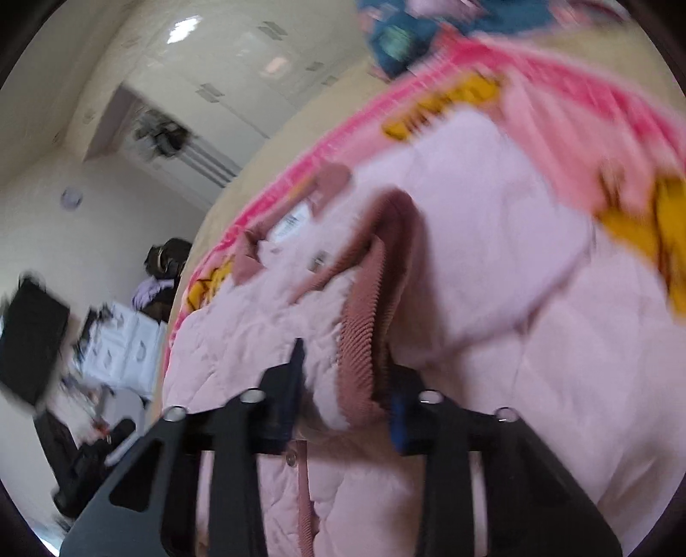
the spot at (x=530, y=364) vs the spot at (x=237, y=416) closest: the spot at (x=237, y=416)
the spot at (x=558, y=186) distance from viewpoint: 15 centimetres
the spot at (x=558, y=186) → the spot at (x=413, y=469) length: 23 centimetres
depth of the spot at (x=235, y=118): 194 centimetres
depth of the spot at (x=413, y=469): 12 centimetres
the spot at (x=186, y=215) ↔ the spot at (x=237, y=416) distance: 342 centimetres
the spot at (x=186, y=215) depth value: 279 centimetres
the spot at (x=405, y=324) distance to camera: 15 centimetres
